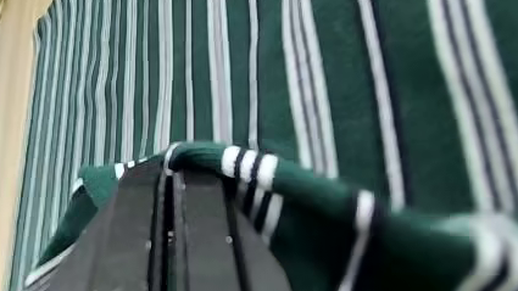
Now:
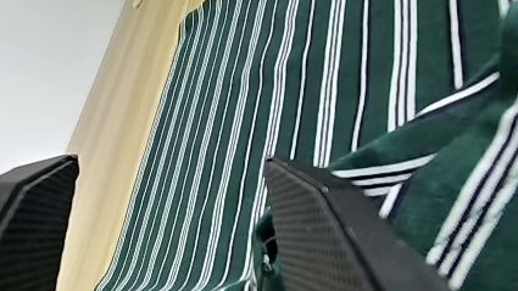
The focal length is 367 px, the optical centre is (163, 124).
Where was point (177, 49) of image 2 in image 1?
[33, 62]
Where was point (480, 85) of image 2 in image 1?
moved
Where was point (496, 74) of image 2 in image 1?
moved
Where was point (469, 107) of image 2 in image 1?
moved
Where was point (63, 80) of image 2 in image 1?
out of view
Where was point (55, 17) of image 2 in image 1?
out of view
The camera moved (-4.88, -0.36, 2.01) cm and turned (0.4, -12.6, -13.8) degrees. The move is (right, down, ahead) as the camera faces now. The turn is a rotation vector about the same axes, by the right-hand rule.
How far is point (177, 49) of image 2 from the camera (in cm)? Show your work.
Same point in image 1: (33, 62)
Lens distortion: small
Corrected for the turn = (33, 62) rotated by (-0.4, 12.6, 13.8) degrees = (135, 49)
Parallax in x = 135 - 177 = -42 px
Pixels from centre = 135 - 163 = -28 px
Depth = (focal length × move right - pixels from centre × move ahead) / parallax = (367 × (-4.88) - (-28) × 2.01) / (-42) = (-1790.96 - (-56.28)) / (-42) = -1734.68 / (-42) = 41.3 cm
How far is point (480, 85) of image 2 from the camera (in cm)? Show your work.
Same point in image 1: it moved, so can't triangulate
Depth by eye ≈ 10.6 cm
